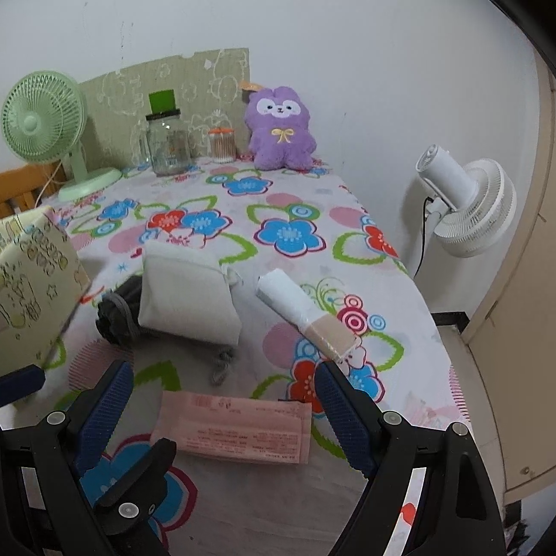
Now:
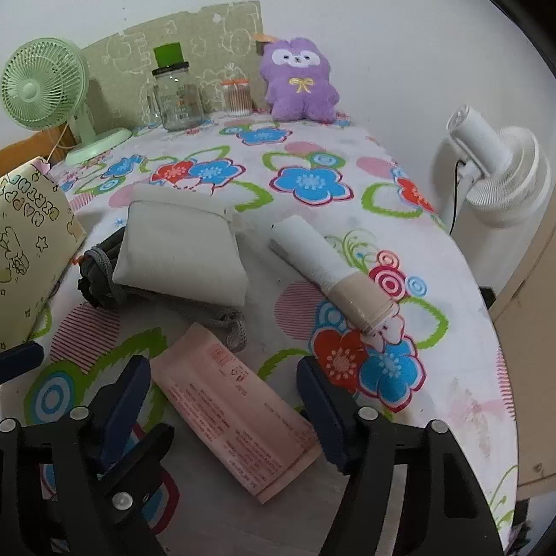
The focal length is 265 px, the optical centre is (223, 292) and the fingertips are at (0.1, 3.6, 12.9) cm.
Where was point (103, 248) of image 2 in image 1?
[120, 294]
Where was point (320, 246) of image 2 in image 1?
[297, 294]
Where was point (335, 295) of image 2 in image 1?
[309, 333]
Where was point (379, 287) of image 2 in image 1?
[345, 325]
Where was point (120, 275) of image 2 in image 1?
[145, 321]
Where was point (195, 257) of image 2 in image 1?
[203, 307]
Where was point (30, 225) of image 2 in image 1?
[42, 274]
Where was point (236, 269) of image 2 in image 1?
[232, 315]
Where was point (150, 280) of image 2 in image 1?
[170, 326]
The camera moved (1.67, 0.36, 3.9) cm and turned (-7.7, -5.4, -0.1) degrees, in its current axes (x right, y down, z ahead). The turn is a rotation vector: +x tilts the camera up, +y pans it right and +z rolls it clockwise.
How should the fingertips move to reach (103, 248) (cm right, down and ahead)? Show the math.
Match in image 1: (120, 294)
Lens distortion: too large to triangulate
Depth ~ 15.7 cm
Right of the camera ~ -7.7 cm
Down from the camera ~ -2.9 cm
From the fingertips = (right, down, depth) - fingertips = (-7.7, -2.9, 15.7) - (0.1, 3.6, 12.9) = (-7.8, -6.5, 2.8) cm
Between the fingers? no
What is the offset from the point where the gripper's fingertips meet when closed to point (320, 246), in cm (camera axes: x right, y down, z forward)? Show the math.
Match in image 1: (297, 294)
Lens distortion: too large to triangulate
Depth ~ 15.1 cm
Right of the camera ~ 5.9 cm
Down from the camera ~ -2.8 cm
From the fingertips = (right, down, depth) - fingertips = (5.9, -2.8, 15.1) - (0.1, 3.6, 12.9) = (5.8, -6.4, 2.2) cm
Between the fingers? no
